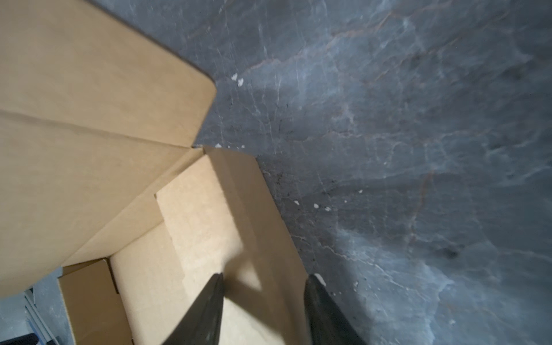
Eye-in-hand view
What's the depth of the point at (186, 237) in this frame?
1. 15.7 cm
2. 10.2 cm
2
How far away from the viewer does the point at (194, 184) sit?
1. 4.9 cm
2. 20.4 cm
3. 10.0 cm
3
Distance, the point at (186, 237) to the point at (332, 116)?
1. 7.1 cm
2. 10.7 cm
2
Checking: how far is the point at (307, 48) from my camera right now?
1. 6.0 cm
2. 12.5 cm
2
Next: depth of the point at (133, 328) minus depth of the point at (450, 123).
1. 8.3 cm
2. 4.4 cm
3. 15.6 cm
3
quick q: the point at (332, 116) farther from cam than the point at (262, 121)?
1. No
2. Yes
1
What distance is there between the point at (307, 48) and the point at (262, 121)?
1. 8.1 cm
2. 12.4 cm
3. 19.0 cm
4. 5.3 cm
4
